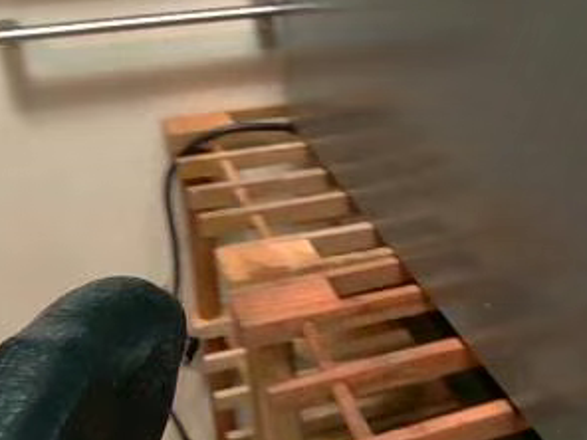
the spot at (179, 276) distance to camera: 28.0 in.
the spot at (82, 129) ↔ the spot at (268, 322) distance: 11.8 in.
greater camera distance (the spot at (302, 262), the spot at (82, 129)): The spot at (82, 129).
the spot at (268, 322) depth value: 16.0 in.
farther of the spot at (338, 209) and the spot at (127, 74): The spot at (127, 74).
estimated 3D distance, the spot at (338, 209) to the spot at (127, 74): 8.4 in.
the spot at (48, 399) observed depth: 2.7 in.
